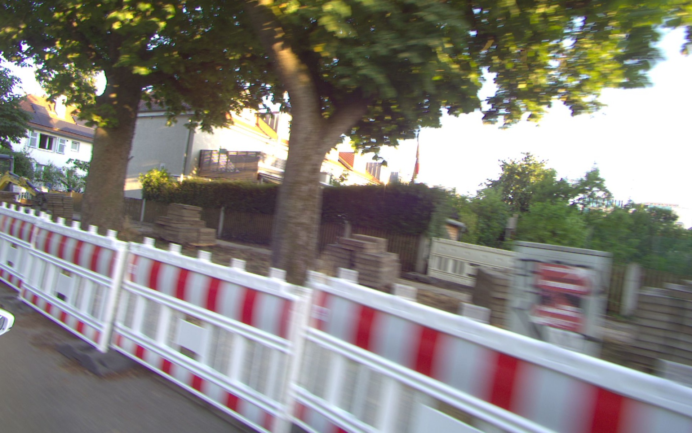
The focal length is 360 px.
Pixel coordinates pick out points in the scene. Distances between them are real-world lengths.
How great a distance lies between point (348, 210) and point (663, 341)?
7733mm

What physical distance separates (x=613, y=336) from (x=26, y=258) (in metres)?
8.51

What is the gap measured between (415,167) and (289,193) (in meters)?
9.68

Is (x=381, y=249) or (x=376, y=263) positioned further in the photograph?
(x=381, y=249)

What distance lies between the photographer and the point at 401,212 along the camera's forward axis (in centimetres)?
967

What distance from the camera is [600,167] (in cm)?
1879

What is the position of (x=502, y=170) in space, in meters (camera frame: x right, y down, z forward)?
(15.35, -5.24, 35.14)

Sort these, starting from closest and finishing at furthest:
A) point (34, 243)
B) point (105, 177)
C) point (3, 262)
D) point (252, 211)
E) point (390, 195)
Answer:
point (34, 243)
point (3, 262)
point (105, 177)
point (390, 195)
point (252, 211)

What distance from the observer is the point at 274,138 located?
2355cm

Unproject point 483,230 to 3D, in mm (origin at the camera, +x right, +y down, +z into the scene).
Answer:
(5847, 194, 15275)

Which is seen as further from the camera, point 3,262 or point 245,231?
point 245,231

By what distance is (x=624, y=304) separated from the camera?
7201 millimetres

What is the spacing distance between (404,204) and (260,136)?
14782 mm

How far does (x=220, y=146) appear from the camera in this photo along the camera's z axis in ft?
57.9

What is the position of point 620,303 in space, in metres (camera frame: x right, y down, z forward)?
(5.55, 1.51, 7.22)

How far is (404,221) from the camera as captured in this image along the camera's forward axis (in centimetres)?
965

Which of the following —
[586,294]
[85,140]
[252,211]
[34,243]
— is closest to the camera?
[586,294]

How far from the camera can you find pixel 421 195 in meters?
9.20

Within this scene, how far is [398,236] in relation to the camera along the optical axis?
10.1 meters

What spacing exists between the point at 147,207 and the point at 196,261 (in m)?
11.2

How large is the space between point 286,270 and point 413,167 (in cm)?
987

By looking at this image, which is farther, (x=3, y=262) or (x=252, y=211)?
(x=252, y=211)

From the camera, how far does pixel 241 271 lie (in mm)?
6341
